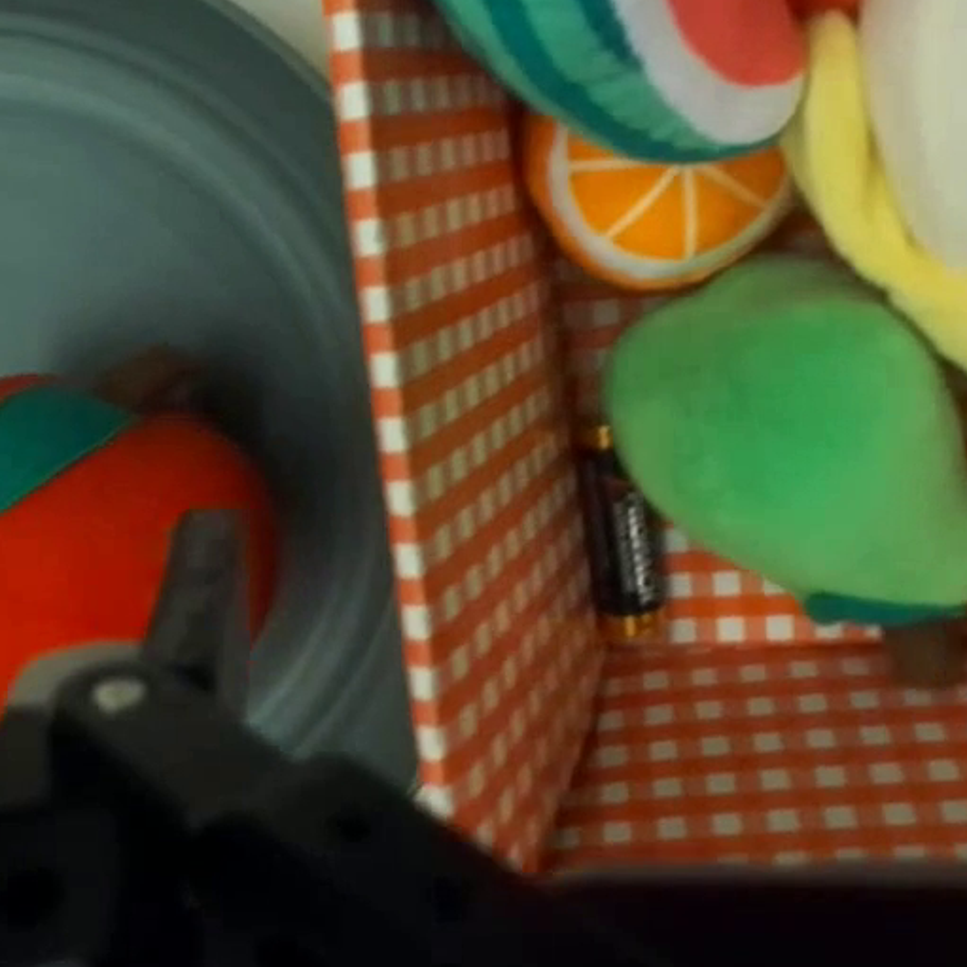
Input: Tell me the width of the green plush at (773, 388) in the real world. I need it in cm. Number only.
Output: 5.4
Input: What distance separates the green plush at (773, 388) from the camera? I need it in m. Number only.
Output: 0.252
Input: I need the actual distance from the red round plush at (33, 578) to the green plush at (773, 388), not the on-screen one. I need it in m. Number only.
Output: 0.142
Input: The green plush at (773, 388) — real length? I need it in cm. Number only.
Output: 7.8
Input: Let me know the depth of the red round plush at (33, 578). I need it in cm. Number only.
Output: 26.2
